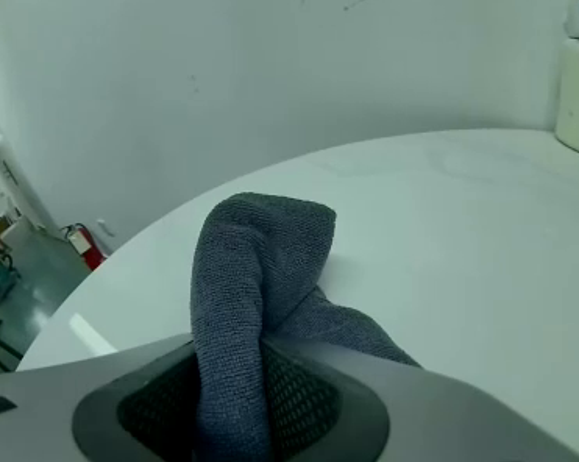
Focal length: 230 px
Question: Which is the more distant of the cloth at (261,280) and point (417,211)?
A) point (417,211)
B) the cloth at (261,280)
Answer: A) point (417,211)

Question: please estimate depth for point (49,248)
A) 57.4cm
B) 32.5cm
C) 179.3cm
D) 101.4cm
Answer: C) 179.3cm

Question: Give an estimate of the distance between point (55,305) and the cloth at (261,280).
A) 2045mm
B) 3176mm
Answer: A) 2045mm

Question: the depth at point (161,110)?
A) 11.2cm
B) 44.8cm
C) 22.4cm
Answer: B) 44.8cm

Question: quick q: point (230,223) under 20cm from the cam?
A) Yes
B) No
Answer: A) Yes

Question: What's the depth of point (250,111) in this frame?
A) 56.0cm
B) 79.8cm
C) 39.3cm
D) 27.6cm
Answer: C) 39.3cm

